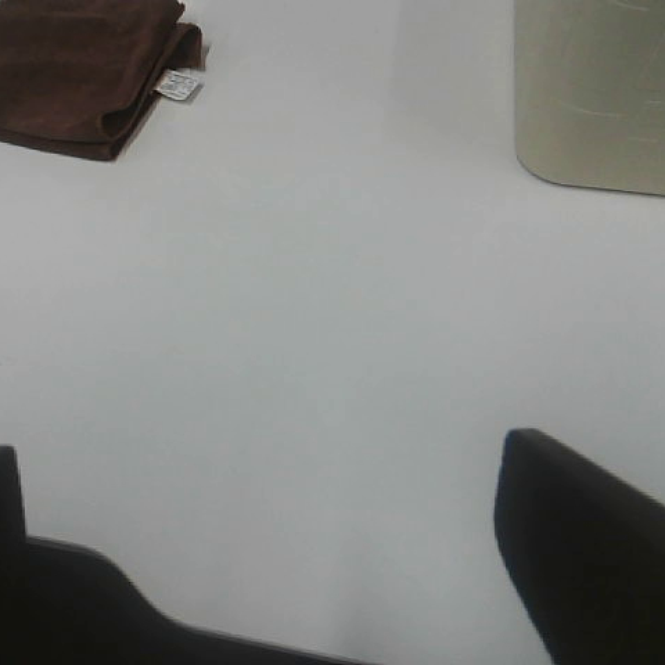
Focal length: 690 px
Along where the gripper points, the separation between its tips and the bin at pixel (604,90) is 10 inches.
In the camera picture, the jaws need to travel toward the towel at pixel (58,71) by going up.
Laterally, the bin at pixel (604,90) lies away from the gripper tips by 7 inches right.
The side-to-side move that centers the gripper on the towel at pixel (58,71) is 5 inches left.
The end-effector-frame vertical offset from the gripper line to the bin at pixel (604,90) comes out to 2 inches up.
